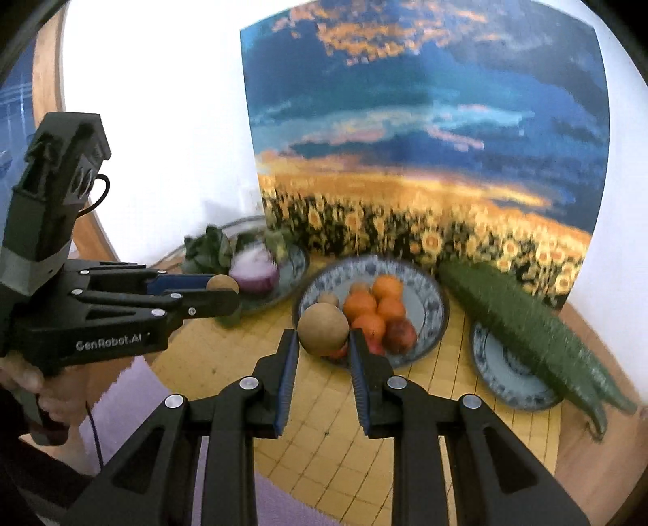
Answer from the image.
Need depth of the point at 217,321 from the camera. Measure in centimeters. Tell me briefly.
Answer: 30.7 centimetres.
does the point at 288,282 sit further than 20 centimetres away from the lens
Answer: Yes.
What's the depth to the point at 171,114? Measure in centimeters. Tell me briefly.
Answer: Close to 31.4 centimetres.
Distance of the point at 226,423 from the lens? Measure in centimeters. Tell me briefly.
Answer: Roughly 5.6 centimetres from the viewpoint.
